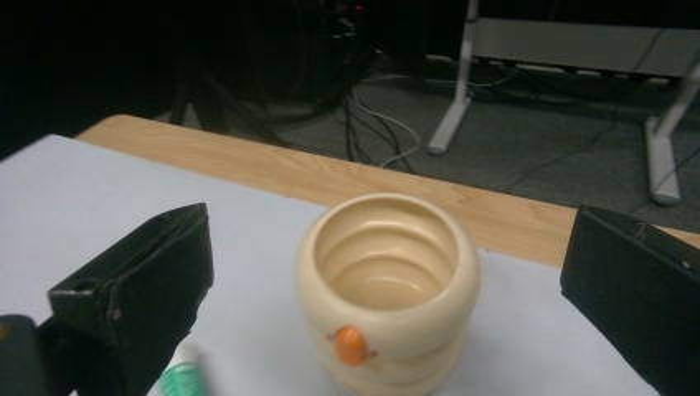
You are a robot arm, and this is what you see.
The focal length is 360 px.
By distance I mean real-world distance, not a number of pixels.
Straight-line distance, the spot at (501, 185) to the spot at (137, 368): 4.4 ft.
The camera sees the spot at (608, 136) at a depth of 4.7 ft.
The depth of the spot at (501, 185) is 4.2 ft.
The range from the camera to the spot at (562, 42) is 4.3 ft.
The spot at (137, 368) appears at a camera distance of 0.2 ft.
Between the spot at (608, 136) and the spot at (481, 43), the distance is 2.1 ft.
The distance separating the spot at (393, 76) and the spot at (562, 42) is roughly 2.8 ft.
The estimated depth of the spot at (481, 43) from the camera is 4.7 ft.
